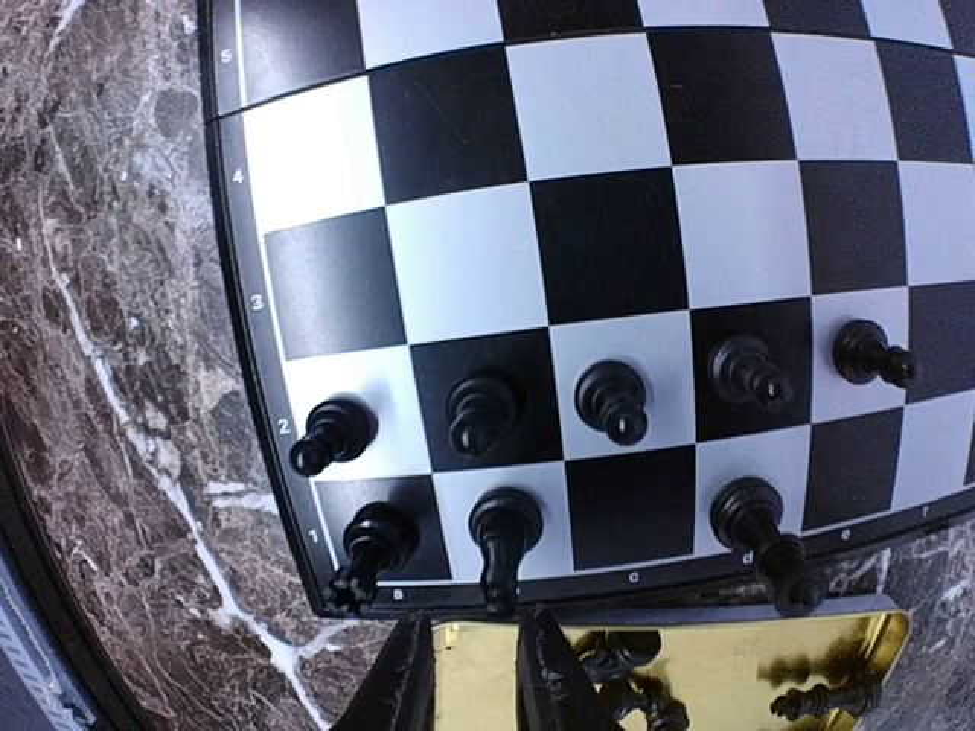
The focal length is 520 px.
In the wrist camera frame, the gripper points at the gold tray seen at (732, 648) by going down.
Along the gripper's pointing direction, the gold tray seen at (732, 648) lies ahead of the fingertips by 2.7 centimeters.
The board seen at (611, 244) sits 10.6 centimeters from the camera.
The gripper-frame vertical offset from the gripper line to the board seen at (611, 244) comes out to 6.5 centimeters up.
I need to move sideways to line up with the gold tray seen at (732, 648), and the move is 8.6 centimeters to the right.
